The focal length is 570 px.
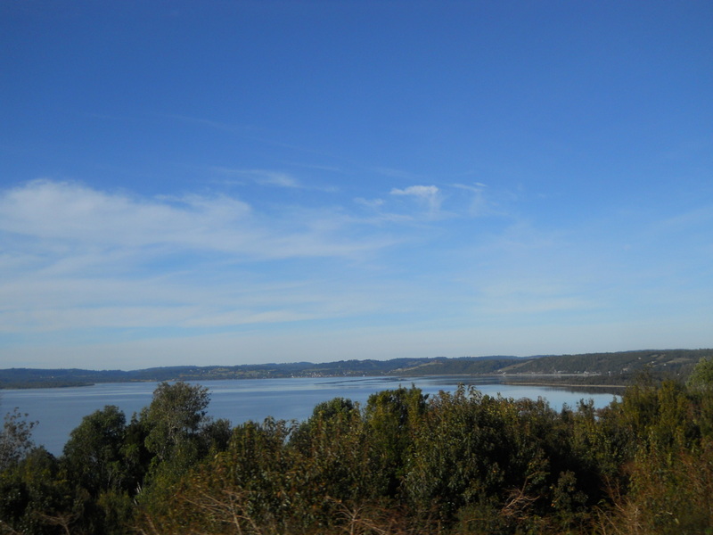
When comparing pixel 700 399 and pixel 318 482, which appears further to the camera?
pixel 700 399

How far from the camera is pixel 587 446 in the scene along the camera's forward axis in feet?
69.9

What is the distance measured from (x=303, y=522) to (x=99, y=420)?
38506 millimetres

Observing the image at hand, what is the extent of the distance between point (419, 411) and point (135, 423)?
26767 mm

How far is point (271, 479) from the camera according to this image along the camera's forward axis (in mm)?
8125

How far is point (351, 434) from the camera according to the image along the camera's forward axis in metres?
10.6

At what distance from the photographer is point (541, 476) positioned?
1337 centimetres

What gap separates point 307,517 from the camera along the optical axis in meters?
7.23

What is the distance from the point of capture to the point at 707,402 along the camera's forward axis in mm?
29156

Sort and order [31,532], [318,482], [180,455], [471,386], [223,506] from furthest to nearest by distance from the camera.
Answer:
[180,455] > [471,386] > [31,532] > [318,482] > [223,506]

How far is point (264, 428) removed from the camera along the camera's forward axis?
10078 mm

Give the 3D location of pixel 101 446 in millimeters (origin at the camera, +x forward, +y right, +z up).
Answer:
(40000, -17828, -12477)

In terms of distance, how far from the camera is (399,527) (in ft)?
20.3

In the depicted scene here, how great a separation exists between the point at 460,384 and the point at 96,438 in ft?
104

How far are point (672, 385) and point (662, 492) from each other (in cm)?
2622

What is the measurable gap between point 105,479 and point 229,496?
124 ft

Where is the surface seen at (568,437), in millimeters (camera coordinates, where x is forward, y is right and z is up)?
(23672, 8746, -7015)

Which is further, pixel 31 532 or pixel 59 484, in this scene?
pixel 59 484

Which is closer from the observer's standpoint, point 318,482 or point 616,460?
point 318,482

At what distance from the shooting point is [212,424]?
140ft

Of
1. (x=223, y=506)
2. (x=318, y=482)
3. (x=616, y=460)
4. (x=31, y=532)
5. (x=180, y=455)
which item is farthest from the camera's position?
(x=180, y=455)

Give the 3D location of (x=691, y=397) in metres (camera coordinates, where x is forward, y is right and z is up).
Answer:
(35.53, 20.76, -8.04)

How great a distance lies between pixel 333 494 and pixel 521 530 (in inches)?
138
